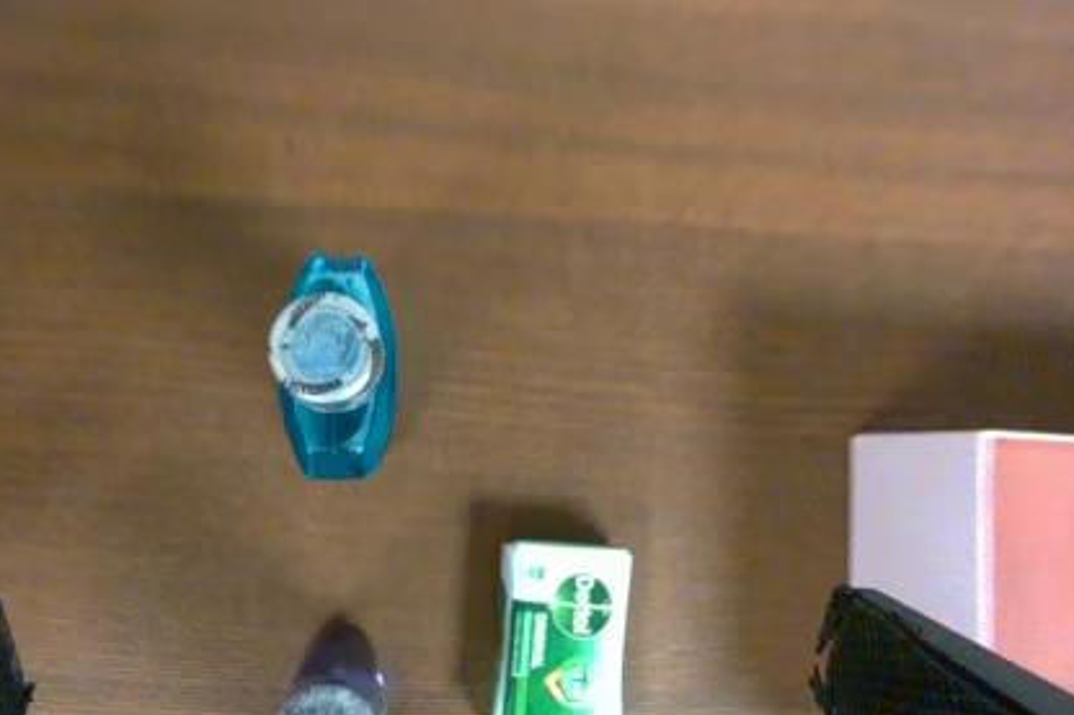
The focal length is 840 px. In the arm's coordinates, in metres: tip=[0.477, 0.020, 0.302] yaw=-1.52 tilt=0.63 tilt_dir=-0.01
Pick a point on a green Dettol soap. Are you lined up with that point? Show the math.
Green Dettol soap: pixel (558, 705)
Where the gripper would land if it went straight down: (401, 522)
Error right in the picture ≈ 0.069 m
Error up in the picture ≈ -0.077 m
Picture right, in the arm's axes = (cos(yaw), sin(yaw)) = (cos(-1.52), sin(-1.52)) = (0.051, -0.999)
Picture up, in the arm's axes = (-sin(yaw), cos(yaw)) = (0.999, 0.051)
Move = error right · picture right + error up · picture up = 0.069 · (0.051, -0.999) + (-0.077) · (0.999, 0.051) = (-0.073, -0.073) m
Goal = tip + move = (0.477, 0.020) + (-0.073, -0.073) = (0.404, -0.053) m
Length of the move = √((-0.073)² + (-0.073)²) = 0.103 m
Lined up (within 0.02 m)? 0.103 ≥ 0.02, so no
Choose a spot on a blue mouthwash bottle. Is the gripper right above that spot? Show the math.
Blue mouthwash bottle: pixel (334, 362)
Where the gripper would land if it went straight down: (401, 522)
Error right in the picture ≈ -0.021 m
Error up in the picture ≈ 0.051 m
Picture right, in the arm's axes = (cos(yaw), sin(yaw)) = (cos(-1.52), sin(-1.52)) = (0.051, -0.999)
Picture up, in the arm's axes = (-sin(yaw), cos(yaw)) = (0.999, 0.051)
Move = error right · picture right + error up · picture up = -0.021 · (0.051, -0.999) + 0.051 · (0.999, 0.051) = (0.050, 0.024) m
Goal = tip + move = (0.477, 0.020) + (0.050, 0.024) = (0.527, 0.044) m
Length of the move = √(0.050² + 0.024²) = 0.055 m
Lined up (within 0.02 m)? 0.055 ≥ 0.02, so no
